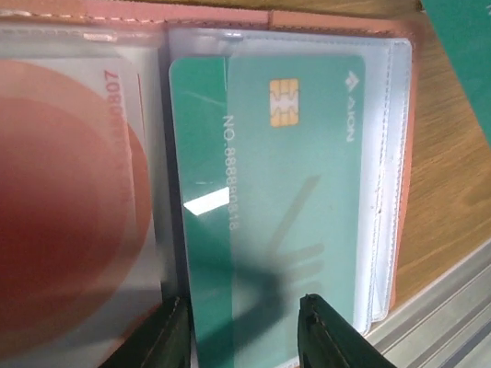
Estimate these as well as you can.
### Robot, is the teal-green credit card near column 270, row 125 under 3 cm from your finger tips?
Nope

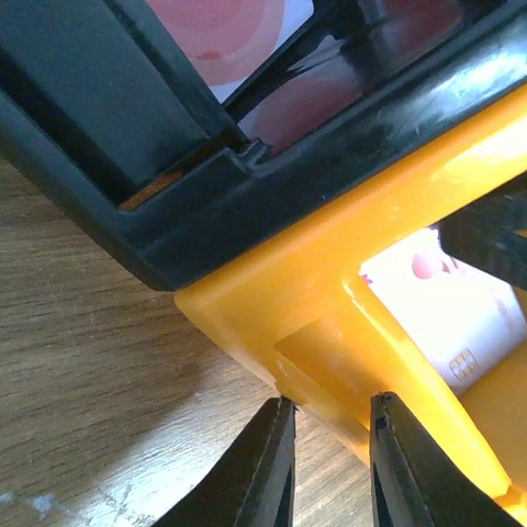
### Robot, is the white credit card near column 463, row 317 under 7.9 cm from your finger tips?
Yep

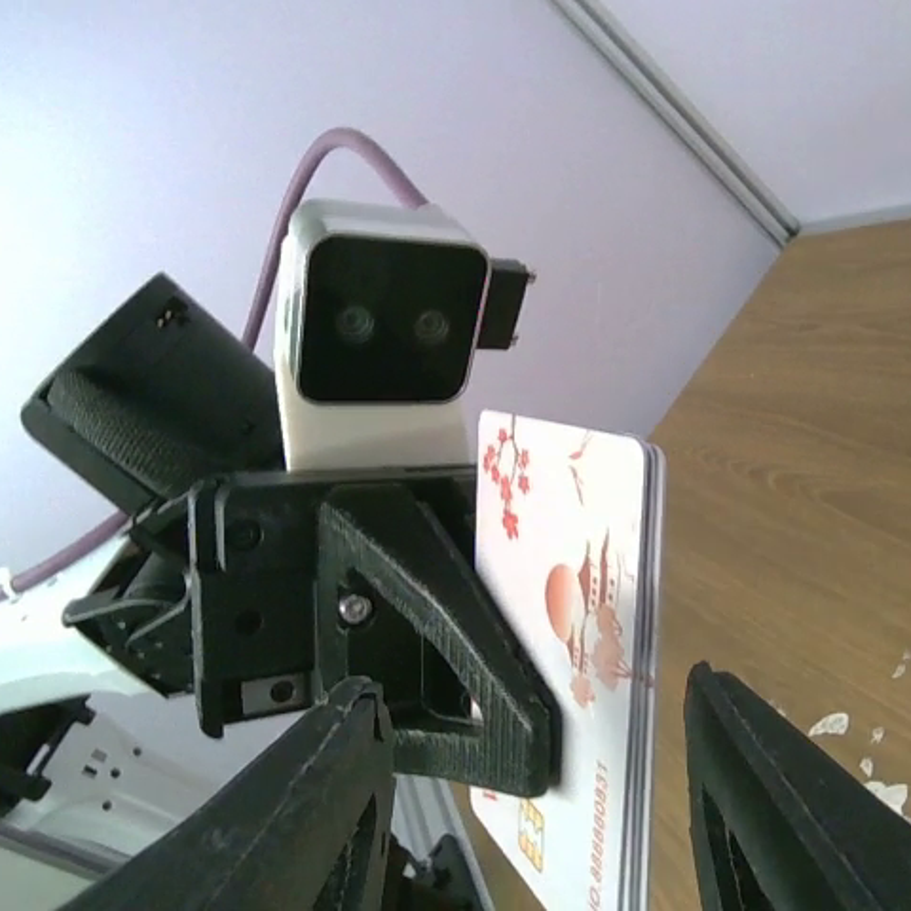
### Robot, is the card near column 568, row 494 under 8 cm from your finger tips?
Yep

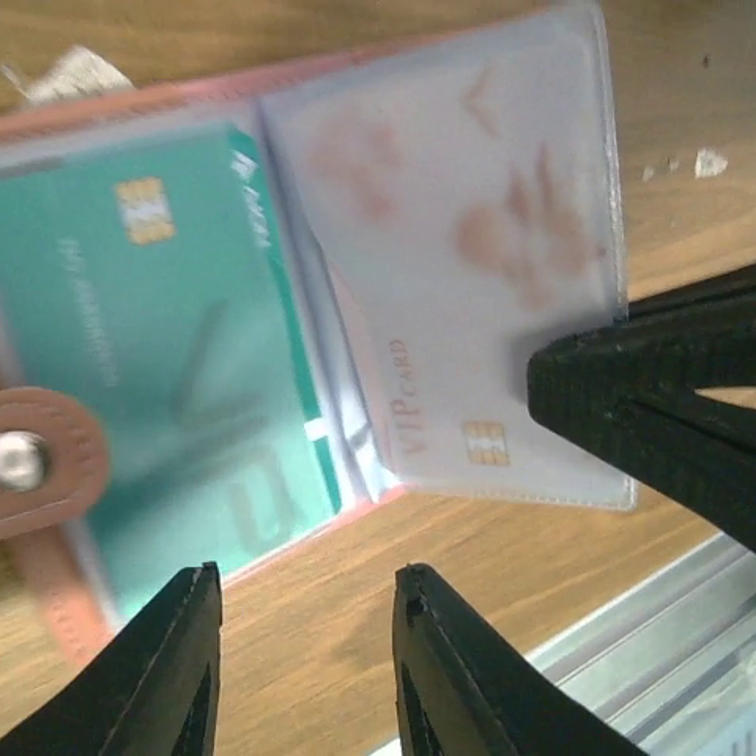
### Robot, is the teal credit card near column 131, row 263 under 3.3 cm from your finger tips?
Nope

